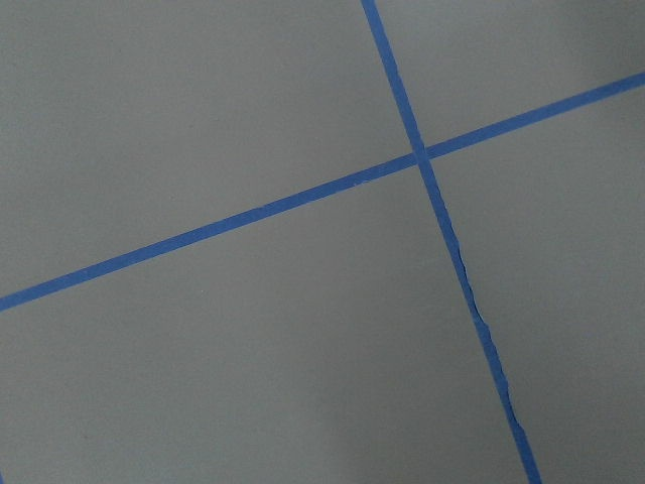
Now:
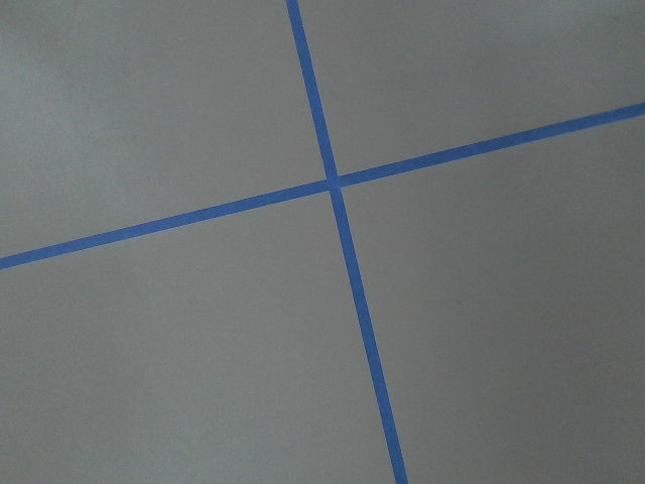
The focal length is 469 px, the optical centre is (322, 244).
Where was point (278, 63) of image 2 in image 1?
out of view
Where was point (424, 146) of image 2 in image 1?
[37, 274]
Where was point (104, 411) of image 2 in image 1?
out of view
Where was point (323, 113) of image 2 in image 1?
out of view
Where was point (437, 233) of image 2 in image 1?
[61, 365]
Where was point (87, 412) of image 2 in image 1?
out of view
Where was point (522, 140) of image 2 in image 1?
[137, 258]
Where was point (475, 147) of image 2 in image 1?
[90, 270]
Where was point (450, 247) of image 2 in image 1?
[76, 378]
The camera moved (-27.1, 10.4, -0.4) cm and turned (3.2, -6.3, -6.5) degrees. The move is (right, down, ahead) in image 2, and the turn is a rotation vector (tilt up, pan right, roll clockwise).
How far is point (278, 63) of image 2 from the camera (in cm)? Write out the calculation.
Match in image 1: out of view, so can't triangulate
Estimated depth ≈ 40.8 cm
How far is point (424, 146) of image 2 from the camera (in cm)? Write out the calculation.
Match in image 1: (37, 274)
Lens distortion: small
With the camera's turn undone = (37, 274) rotated by (-3.2, 6.3, 6.5) degrees = (100, 270)
Disparity in x = 100 − 424 = -324 px
Pixels from centre = 100 − 322 = -222 px
Depth = (focal length × move right − pixels from centre × move ahead) ÷ disparity = (469 × (-27.1) − (-222) × (-0.4)) ÷ (-324) = (-12709.9 − 88.8) ÷ (-324) = -12798.7 ÷ (-324) = 39.5 cm
